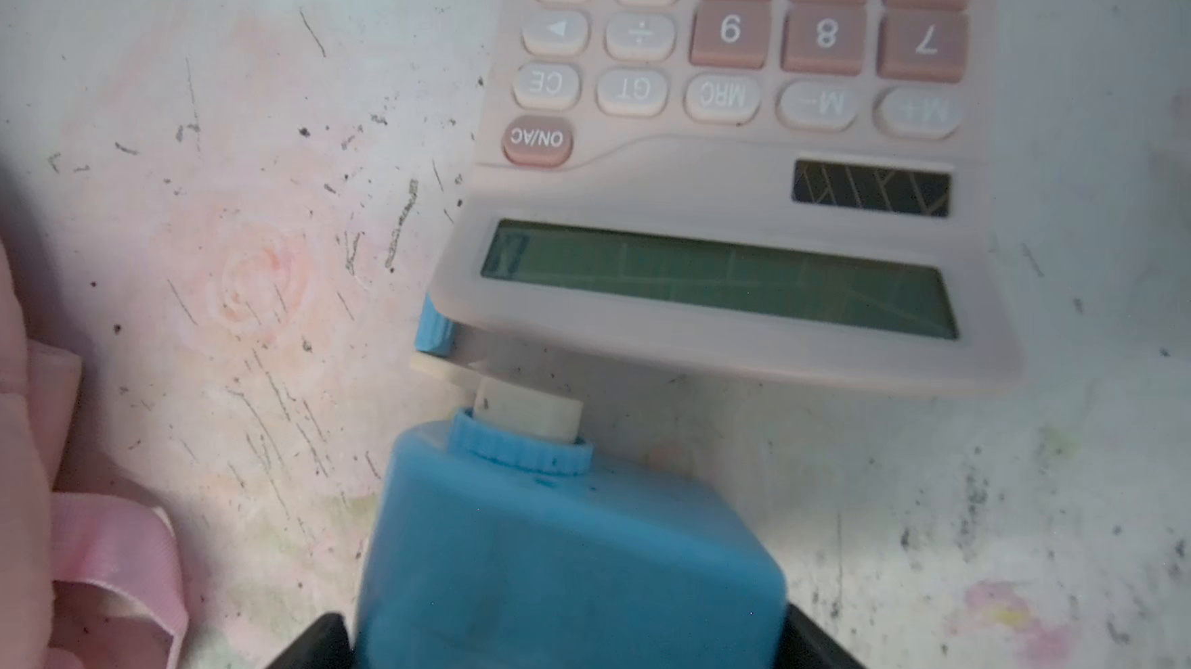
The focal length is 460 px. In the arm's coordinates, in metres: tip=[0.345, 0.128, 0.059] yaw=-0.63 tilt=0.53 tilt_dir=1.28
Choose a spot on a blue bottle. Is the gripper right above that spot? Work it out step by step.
Blue bottle: at (570, 617)
Spot straight below the gripper: (547, 631)
Gap right in the picture ~ 0.007 m
Gap up in the picture ~ 0.011 m
Picture right, in the arm's axes = (cos(yaw), sin(yaw)) = (cos(-0.63), sin(-0.63)) = (0.808, -0.589)
Picture up, in the arm's axes = (-sin(yaw), cos(yaw)) = (0.589, 0.808)
Move = gap right * picture right + gap up * picture up = 0.007 * (0.808, -0.589) + 0.011 * (0.589, 0.808) = (0.012, 0.005) m
Goal = tip + move = (0.345, 0.128) + (0.012, 0.005) = (0.357, 0.133) m
Distance to move = sqrt(0.012**2 + 0.005**2) = 0.013 m
Lined up (within 0.02 m)? 0.013 < 0.02, so yes
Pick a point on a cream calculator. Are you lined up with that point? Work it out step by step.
Cream calculator: at (728, 203)
Spot straight below the gripper: (547, 631)
Gap right in the picture ~ 0.040 m
Gap up in the picture ~ 0.086 m
Picture right, in the arm's axes = (cos(yaw), sin(yaw)) = (cos(-0.63), sin(-0.63)) = (0.808, -0.589)
Picture up, in the arm's axes = (-sin(yaw), cos(yaw)) = (0.589, 0.808)
Move = gap right * picture right + gap up * picture up = 0.040 * (0.808, -0.589) + 0.086 * (0.589, 0.808) = (0.083, 0.046) m
Goal = tip + move = (0.345, 0.128) + (0.083, 0.046) = (0.428, 0.174) m
Distance to move = sqrt(0.083**2 + 0.046**2) = 0.095 m
Lined up (within 0.02 m)? 0.095 >= 0.02, so no
